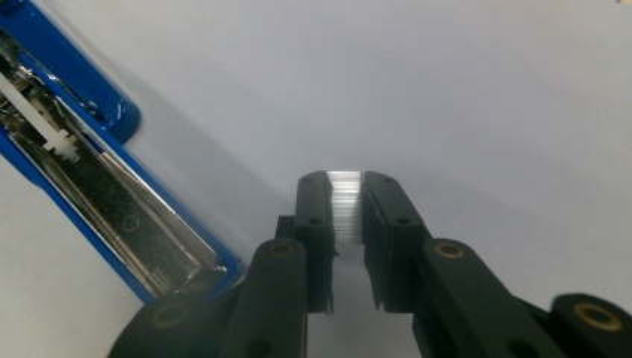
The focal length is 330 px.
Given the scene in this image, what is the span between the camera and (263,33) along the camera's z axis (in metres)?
0.152

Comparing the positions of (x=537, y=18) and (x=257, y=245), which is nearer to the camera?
(x=257, y=245)

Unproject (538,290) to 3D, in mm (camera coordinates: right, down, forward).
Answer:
(80, 40, 115)

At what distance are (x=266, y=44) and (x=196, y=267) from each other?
0.108m

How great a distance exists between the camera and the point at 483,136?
132 mm

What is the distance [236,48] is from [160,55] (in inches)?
1.43

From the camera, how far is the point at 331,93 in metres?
0.141

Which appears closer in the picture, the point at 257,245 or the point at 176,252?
the point at 176,252

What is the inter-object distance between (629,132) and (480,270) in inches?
4.84

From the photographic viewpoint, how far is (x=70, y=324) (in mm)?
120

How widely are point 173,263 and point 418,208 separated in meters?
0.088

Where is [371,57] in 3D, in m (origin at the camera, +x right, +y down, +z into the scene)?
(0.025, -0.054, 0.145)

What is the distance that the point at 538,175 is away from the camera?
0.126 m

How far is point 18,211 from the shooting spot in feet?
0.437

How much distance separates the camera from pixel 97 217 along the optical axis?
0.095 m

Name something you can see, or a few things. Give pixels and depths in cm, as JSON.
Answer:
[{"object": "blue stapler", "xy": [96, 179], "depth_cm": 9.8}]

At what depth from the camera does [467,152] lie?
0.131 metres

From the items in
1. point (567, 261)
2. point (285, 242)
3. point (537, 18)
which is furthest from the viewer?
point (537, 18)
